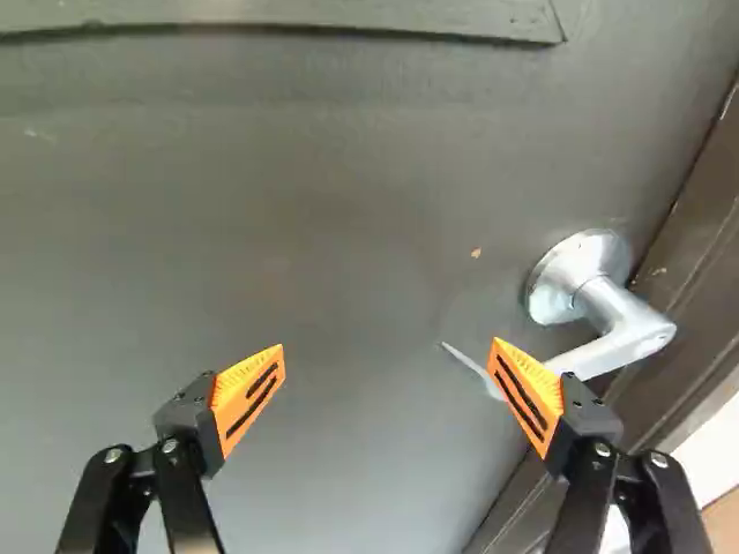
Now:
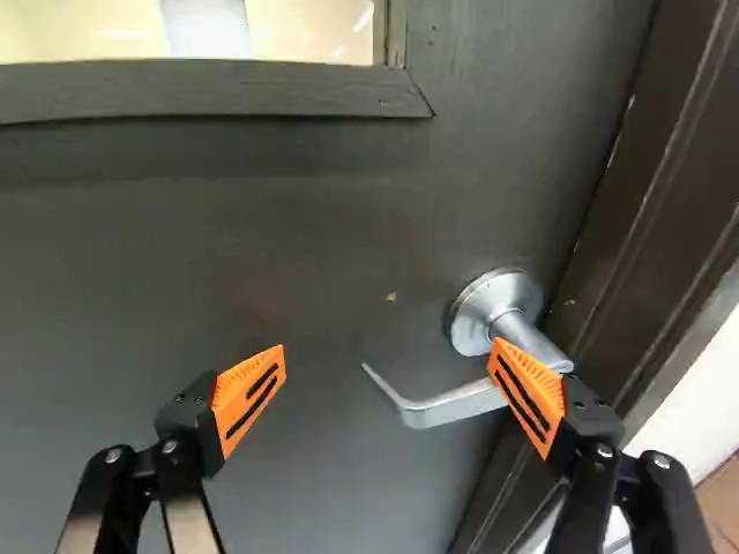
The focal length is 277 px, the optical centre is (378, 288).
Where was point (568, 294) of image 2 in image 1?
[655, 264]
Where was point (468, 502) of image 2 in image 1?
[504, 479]
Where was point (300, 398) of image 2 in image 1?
[369, 358]
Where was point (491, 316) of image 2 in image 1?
[576, 282]
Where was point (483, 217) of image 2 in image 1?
[586, 168]
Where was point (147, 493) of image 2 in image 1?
on the gripper
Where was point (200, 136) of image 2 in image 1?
[318, 55]
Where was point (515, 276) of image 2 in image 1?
[606, 238]
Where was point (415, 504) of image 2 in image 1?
[455, 477]
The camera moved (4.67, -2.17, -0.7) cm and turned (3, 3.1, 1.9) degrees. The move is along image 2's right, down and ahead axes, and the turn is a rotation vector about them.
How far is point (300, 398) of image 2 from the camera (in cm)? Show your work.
Same point in image 1: (369, 358)
Lens distortion: small
Corrected for the turn = (369, 358) rotated by (-3, -3.1, -1.9) degrees = (356, 374)
Shift in x = 356 - 300 = 56 px
Pixels from centre = 356 - 378 = -22 px
Depth = (focal length × move right - pixels from centre × move ahead) / shift = (277 × 4.67 - (-22) × (-0.7)) / 56 = (1293.59 - 15.4) / 56 = 1278.19 / 56 = 22.8 cm
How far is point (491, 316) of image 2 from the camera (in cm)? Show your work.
Same point in image 1: (576, 282)
Lens distortion: small
Corrected for the turn = (576, 282) rotated by (-3, -3.1, -1.9) degrees = (554, 290)
Shift in x = 554 - 491 = 63 px
Pixels from centre = 554 - 378 = 176 px
Depth = (focal length × move right - pixels from centre × move ahead) / shift = (277 × 4.67 - 176 × (-0.7)) / 63 = (1293.59 - (-123.2)) / 63 = 1416.79 / 63 = 22.5 cm
